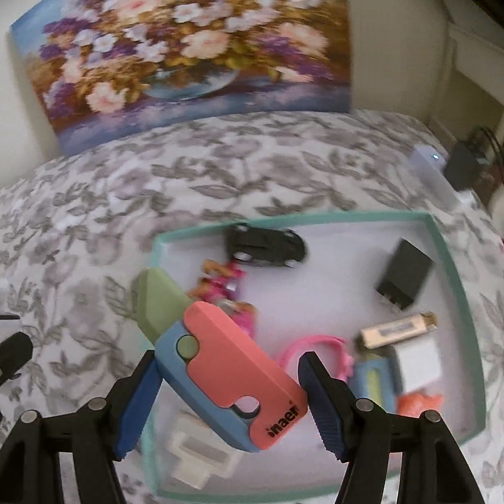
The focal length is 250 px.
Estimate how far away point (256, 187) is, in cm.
27.7
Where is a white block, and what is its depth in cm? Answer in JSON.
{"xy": [199, 453], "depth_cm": 17.1}
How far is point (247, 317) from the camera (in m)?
0.18
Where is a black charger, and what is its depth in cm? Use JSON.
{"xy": [403, 273], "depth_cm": 17.8}
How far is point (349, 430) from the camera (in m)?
0.06
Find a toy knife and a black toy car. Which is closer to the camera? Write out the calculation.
Toy knife: at (223, 367), depth ~ 10.1 cm
Black toy car: at (266, 245), depth ~ 21.0 cm
Depths: 10.1 < 21.0
Closer: toy knife
